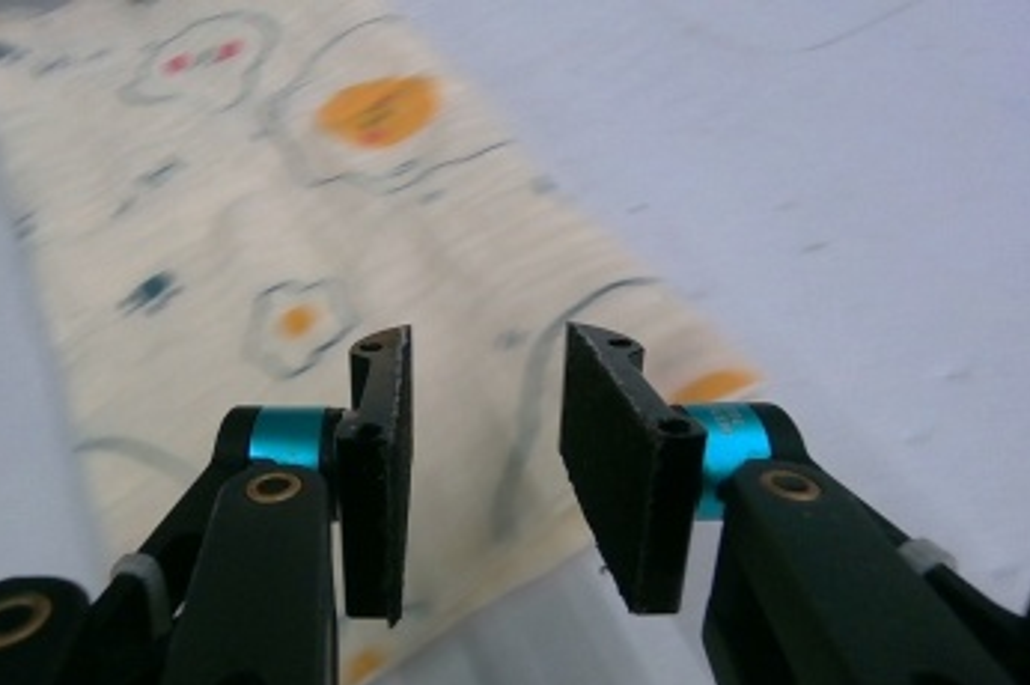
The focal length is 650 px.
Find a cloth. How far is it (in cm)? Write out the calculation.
Location: (281, 195)
Endpoints: (84, 469), (471, 86)
Apparent size = √((471 − 84)² + (469 − 86)²) = 544 px
Physical size ≈ 16.5 cm
Depth = focal length × physical size / apparent size = 650 × 16.5 / 544 = 19.7 cm
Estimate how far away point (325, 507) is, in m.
0.07
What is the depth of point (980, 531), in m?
0.12
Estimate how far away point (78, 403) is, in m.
0.17
